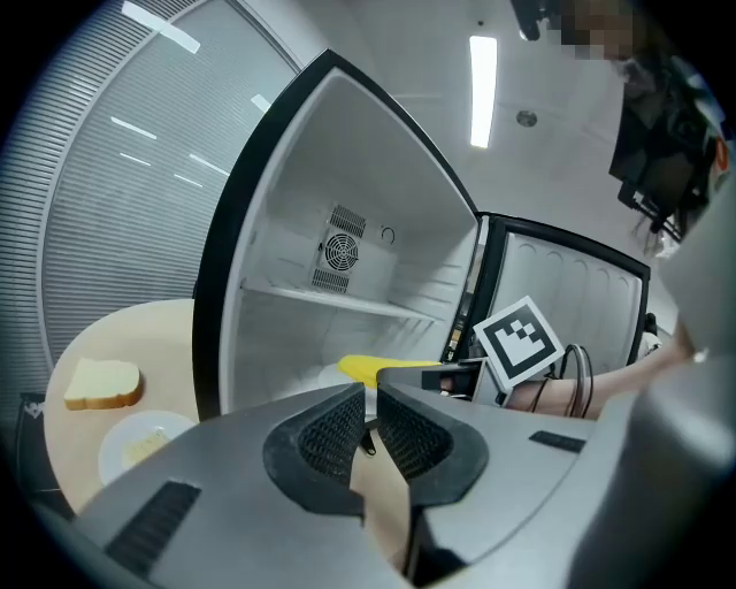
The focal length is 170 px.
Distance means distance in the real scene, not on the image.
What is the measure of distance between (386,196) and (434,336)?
30.9 centimetres

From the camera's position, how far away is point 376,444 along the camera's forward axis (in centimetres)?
23.5

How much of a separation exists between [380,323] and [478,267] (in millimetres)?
283

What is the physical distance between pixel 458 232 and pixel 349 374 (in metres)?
0.355

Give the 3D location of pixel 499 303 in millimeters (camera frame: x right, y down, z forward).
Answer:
(244, 17, 282)

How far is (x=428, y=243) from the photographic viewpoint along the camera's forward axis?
15.88 inches

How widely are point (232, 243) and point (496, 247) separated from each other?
0.395m

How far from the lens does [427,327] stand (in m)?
0.372

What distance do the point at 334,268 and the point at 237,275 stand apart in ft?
0.865

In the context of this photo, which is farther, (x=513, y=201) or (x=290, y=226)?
(x=513, y=201)

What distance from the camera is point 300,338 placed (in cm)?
35.7

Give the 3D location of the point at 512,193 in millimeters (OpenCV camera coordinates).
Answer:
(2091, -1473, 1910)

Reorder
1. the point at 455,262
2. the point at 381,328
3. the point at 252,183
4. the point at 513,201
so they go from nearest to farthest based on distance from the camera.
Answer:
the point at 252,183
the point at 455,262
the point at 381,328
the point at 513,201

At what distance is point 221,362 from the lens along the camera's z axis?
0.106 m

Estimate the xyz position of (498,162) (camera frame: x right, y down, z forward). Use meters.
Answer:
(1.987, -2.029, 1.925)

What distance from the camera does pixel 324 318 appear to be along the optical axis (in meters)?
0.386

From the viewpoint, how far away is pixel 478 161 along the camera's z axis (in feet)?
6.884

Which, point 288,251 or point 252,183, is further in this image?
point 288,251

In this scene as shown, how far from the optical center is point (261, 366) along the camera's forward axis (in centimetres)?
26.7

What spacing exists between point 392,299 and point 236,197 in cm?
40.5

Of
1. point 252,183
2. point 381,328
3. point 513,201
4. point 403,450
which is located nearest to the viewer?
point 403,450

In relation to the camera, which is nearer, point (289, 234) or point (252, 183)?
point (252, 183)

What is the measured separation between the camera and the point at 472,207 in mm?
297
